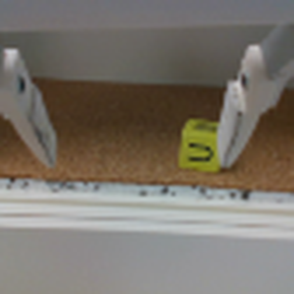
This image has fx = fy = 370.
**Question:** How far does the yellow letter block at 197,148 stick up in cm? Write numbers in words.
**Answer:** Four centimetres.

